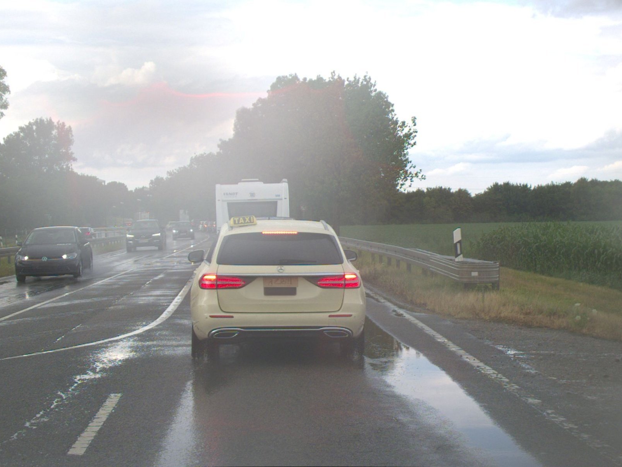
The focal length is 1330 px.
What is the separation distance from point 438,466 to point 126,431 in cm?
239

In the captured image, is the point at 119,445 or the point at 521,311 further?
the point at 521,311

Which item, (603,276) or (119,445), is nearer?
(119,445)

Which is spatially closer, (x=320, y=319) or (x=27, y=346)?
(x=320, y=319)

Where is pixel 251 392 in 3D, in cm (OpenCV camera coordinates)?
(-51, 136, 1149)

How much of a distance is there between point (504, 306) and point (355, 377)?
7.47 meters

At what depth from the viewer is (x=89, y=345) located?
52.7ft

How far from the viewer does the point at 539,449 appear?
8.68 metres

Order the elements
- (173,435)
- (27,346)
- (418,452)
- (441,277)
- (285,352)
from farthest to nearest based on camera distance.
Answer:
(441,277) > (27,346) > (285,352) > (173,435) > (418,452)

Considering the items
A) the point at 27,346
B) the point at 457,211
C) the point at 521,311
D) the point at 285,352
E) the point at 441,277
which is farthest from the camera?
the point at 441,277

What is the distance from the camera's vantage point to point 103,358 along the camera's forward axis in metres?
14.6

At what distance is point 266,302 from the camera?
13150mm

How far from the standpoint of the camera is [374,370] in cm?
1308

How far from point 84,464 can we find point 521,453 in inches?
109

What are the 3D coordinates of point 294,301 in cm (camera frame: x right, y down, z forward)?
(-17, 66, 1311)

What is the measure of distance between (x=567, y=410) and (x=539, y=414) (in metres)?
0.40

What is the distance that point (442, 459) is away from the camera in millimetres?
8406

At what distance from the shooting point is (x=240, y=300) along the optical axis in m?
13.1

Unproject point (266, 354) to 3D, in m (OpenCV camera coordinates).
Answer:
(-0.44, 1.18, 13.08)

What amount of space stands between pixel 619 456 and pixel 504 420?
150cm

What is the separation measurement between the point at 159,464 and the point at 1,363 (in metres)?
6.49

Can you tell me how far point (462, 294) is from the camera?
2218cm

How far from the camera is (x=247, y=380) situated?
1288 centimetres
